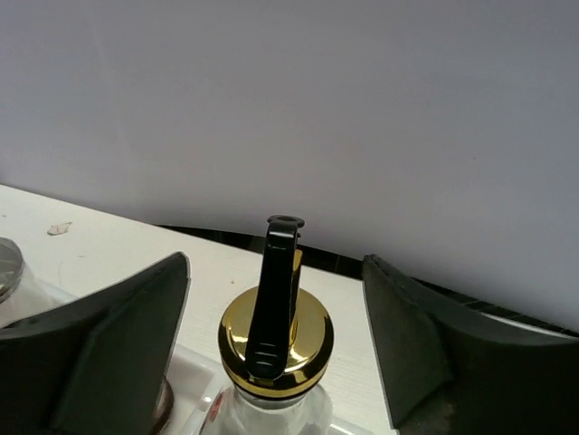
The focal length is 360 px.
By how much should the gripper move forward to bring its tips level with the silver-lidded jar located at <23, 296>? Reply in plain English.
Along the gripper's pointing direction, the silver-lidded jar located at <23, 296> lies ahead of the fingertips by 4.1 centimeters.
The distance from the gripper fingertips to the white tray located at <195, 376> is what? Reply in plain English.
Distance from the fingertips to the white tray located at <195, 376>: 19.6 centimeters.
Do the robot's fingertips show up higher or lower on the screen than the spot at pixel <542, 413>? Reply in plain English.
The robot's fingertips are higher in the image.
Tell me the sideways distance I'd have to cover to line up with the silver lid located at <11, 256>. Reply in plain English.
The lateral shift required before the jaws line up with the silver lid located at <11, 256> is 20.3 centimeters left.
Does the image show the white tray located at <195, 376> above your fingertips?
No.
